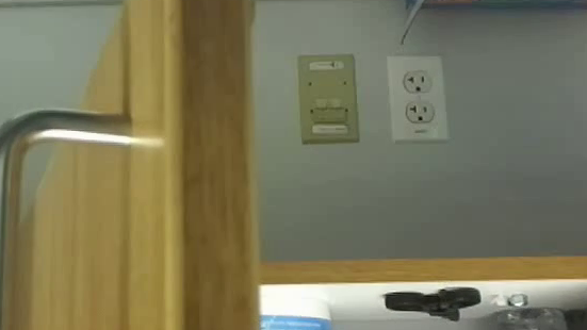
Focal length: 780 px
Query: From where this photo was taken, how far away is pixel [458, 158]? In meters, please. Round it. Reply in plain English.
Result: The camera sees pixel [458, 158] at a depth of 0.99m.
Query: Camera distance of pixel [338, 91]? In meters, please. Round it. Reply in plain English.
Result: Pixel [338, 91] sits 1.00m from the camera.
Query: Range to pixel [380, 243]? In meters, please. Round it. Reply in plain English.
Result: Along the camera's viewing axis, pixel [380, 243] is 0.95m out.
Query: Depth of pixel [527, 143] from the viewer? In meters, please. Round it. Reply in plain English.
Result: The image puts pixel [527, 143] at a depth of 1.00m.
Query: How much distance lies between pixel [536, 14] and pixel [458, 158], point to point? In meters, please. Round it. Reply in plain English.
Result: distance from pixel [536, 14] to pixel [458, 158] is roughly 0.22m
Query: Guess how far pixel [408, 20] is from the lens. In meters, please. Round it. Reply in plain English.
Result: The estimated depth of pixel [408, 20] from the camera is 0.96m.
